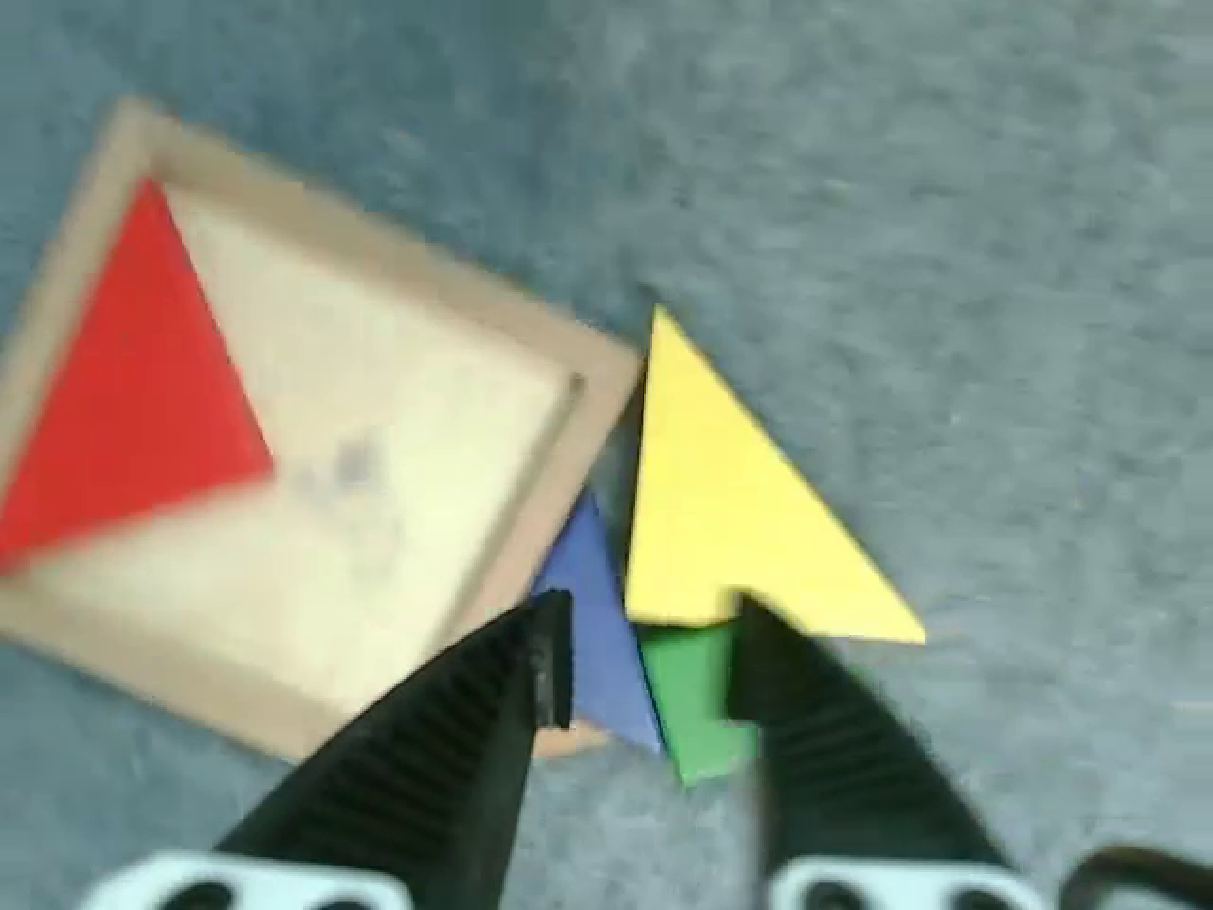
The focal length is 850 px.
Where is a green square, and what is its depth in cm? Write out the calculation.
Position in the image: (709, 747)
Opposite edges: (684, 630), (717, 776)
Size in pixels = sqrt((717 - 684)^2 + (776 - 630)^2) = 150 px
Real size: about 3.6 cm
Depth = focal length * real size / size in pixels = 850 * 3.6 / 150 = 20.4 cm
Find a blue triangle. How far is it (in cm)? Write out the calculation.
Position in the image: (613, 700)
Opposite edges: (561, 531), (620, 737)
Size in pixels = sqrt((620 - 561)^2 + (737 - 531)^2) = 214 px
Real size: about 5.1 cm
Depth = focal length * real size / size in pixels = 850 * 5.1 / 214 = 20.3 cm
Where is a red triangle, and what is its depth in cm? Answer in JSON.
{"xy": [144, 425], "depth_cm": 18.3}
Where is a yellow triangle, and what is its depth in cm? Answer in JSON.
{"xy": [726, 520], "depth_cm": 18.5}
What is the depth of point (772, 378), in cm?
19.8
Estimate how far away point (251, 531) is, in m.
0.195
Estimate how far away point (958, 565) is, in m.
0.206
